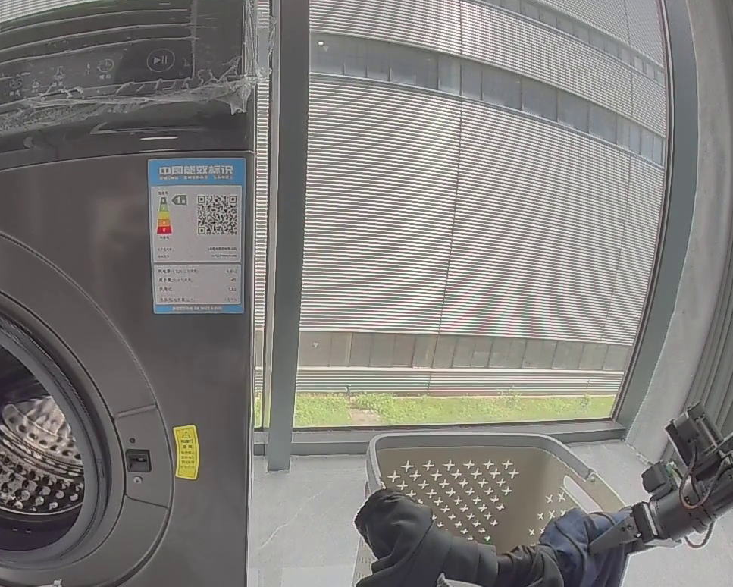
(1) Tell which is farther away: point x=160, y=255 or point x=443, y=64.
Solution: point x=443, y=64
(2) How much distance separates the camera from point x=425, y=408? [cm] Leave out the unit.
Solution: 132
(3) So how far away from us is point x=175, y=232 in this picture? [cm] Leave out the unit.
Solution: 25
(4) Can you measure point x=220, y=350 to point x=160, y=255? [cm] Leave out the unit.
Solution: 8
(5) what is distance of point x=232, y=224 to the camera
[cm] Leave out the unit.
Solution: 26
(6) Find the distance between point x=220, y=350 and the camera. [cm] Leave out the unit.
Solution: 28
